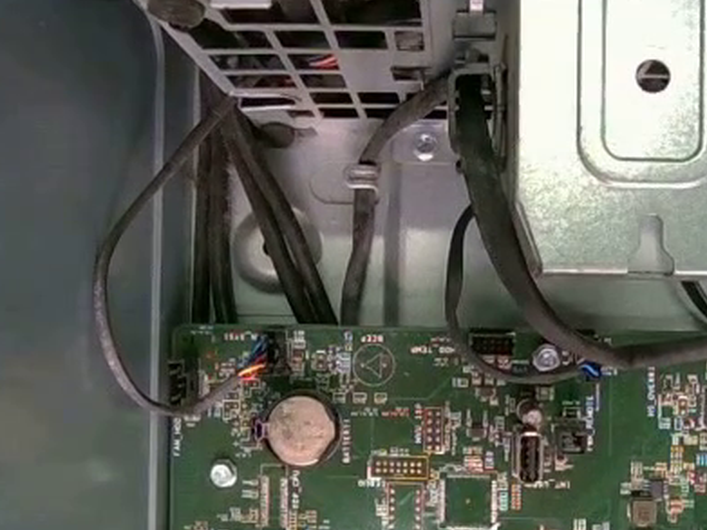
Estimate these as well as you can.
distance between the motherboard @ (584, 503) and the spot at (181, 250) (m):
0.143
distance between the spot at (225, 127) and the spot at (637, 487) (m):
0.162
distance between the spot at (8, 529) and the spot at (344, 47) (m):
0.124
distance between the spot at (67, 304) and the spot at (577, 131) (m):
0.118
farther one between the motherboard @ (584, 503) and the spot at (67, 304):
motherboard @ (584, 503)
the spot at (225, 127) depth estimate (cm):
22.4
